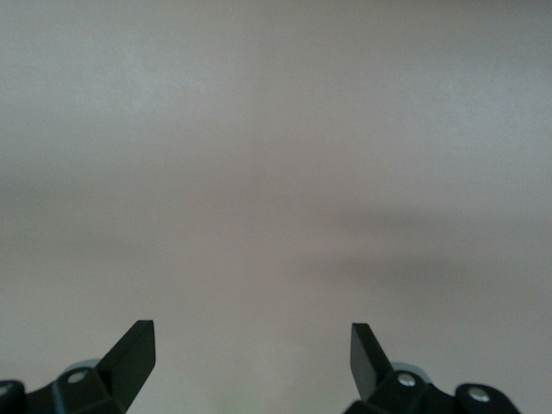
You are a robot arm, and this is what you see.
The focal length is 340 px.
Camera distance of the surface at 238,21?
About 48.3 cm from the camera.
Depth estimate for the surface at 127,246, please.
The depth is 55.4 cm.
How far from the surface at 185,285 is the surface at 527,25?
It's about 66.4 cm.
